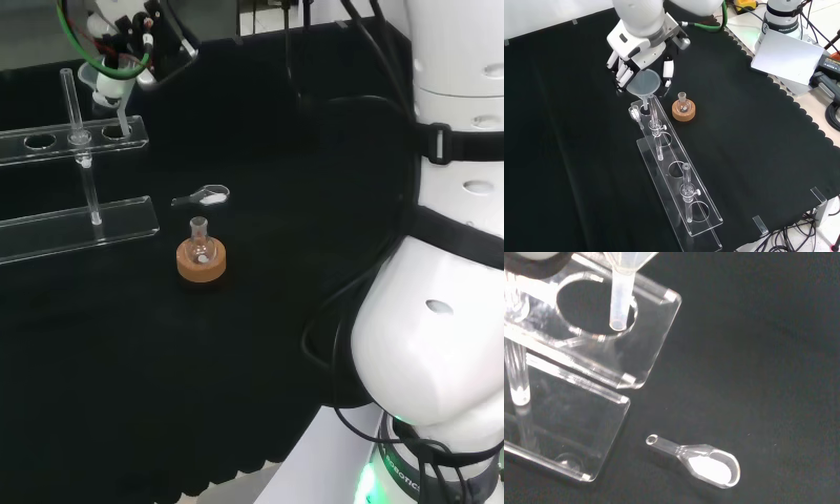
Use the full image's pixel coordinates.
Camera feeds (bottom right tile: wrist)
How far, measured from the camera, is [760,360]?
0.46 m

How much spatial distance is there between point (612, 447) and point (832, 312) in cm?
46.5

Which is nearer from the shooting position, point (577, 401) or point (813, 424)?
point (577, 401)

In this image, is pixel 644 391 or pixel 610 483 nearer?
pixel 610 483

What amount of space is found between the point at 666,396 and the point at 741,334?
6.63 inches

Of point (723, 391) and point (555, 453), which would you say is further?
point (723, 391)

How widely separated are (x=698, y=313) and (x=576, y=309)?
0.562 feet

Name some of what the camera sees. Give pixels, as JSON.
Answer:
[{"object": "clear scoop", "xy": [706, 462]}]

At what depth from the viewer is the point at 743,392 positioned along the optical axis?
42.1 centimetres

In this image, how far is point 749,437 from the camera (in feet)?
1.28

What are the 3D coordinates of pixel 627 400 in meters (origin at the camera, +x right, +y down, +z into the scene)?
(-0.051, 0.025, 0.360)

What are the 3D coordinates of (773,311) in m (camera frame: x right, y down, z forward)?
(0.162, -0.109, 0.525)

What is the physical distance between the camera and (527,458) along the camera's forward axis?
0.30m

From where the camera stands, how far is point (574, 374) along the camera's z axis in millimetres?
354

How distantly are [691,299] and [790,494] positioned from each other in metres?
0.29

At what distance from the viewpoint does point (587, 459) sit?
315 millimetres

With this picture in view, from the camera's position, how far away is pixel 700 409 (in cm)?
38.6

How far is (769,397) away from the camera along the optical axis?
431 mm
